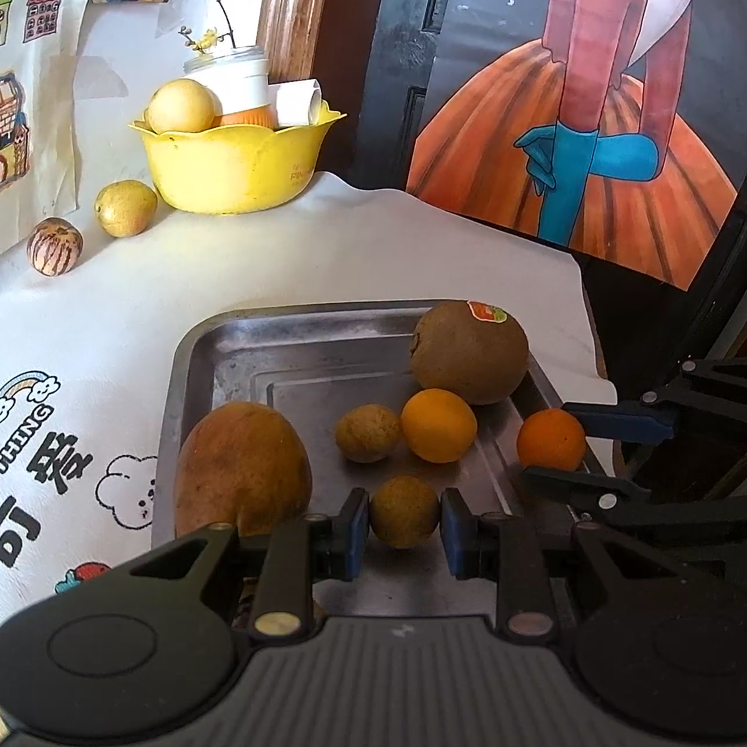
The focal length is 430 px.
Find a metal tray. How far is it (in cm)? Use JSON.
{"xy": [317, 362], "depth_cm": 24.3}
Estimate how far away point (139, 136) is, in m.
0.334
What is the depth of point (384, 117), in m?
0.603
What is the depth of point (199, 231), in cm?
33.6
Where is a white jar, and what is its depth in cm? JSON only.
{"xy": [236, 76], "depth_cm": 27.8}
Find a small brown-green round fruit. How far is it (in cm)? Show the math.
Pixel: (404, 506)
Opposite edges: (384, 542), (423, 482)
Size in the image = sqrt((423 - 384)^2 + (542 - 482)^2) = 72 px
True size: about 2.4 cm
Depth = focal length * true size / size in the image = 430 * 2.4 / 72 = 14.3 cm
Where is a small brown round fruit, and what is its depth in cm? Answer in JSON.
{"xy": [56, 244], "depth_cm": 23.8}
